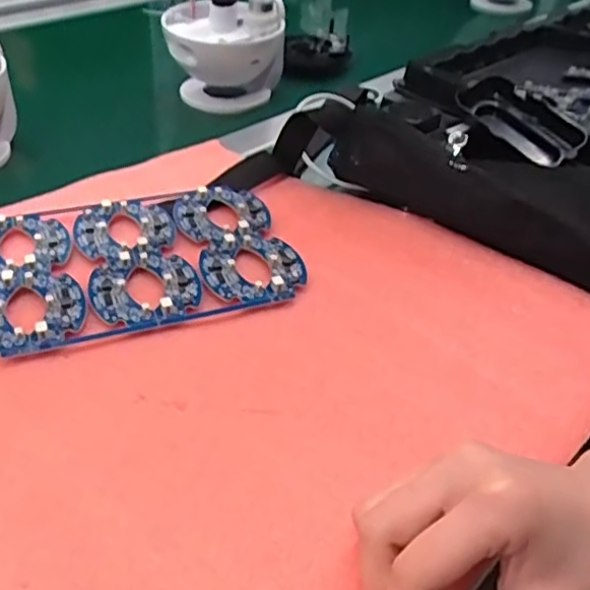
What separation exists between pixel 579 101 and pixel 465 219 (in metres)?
0.267

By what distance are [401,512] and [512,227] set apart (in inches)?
9.72

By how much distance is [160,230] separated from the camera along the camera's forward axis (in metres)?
0.444

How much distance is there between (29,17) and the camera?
3.587 feet

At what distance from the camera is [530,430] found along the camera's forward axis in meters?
0.343

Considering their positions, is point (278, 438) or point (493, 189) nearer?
point (278, 438)

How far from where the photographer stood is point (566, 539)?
23.7 cm

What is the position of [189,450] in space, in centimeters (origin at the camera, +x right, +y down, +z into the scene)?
(-5.1, 7.6, 31.2)

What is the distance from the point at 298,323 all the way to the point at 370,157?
161 mm

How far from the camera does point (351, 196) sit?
50.2 centimetres

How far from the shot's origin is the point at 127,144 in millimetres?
1255

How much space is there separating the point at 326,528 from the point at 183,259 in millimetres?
203

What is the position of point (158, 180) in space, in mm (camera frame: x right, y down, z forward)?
(-110, -93, 519)

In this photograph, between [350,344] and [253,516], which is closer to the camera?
[253,516]

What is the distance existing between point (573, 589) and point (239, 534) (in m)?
0.134

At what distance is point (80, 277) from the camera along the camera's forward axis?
15.74 inches

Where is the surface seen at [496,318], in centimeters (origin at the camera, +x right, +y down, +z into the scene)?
(12.3, 1.4, 39.8)

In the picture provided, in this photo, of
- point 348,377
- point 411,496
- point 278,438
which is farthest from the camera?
point 348,377

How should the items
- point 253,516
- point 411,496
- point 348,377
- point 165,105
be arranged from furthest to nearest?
point 165,105
point 348,377
point 253,516
point 411,496

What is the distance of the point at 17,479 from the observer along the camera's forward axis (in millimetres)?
292

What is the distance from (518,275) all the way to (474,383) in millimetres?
104

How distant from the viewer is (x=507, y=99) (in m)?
0.556
